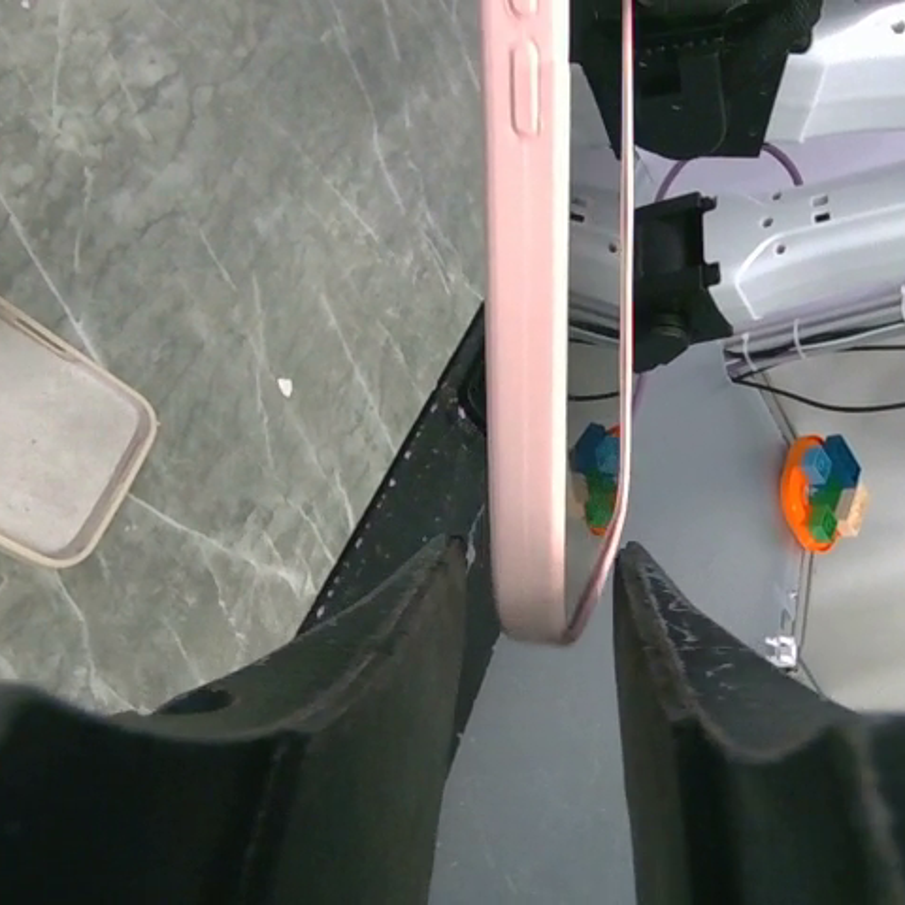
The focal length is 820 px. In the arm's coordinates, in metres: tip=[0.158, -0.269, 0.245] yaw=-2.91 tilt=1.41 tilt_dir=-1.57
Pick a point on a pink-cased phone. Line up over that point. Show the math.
Pink-cased phone: pixel (511, 46)
Spot straight below the gripper: (3, 659)
Error right in the image: about -0.058 m (measured in the arm's xy plane; from this camera angle, the point appears right of the landing spot)
Error up in the image: about 0.047 m
Image right, in the arm's axes = (cos(yaw), sin(yaw)) = (cos(-2.91), sin(-2.91)) = (-0.973, -0.230)
Image up, in the arm's axes = (-sin(yaw), cos(yaw)) = (0.230, -0.973)
Move = error right * image right + error up * image up = -0.058 * (-0.973, -0.230) + 0.047 * (0.230, -0.973) = (0.067, -0.032) m
New position = tip + move = (0.158, -0.269) + (0.067, -0.032) = (0.225, -0.301) m
Distance to move = sqrt(0.067^2 + (-0.032)^2) = 0.074 m
Already lined up (within 0.02 m)? 0.074 >= 0.02, so no
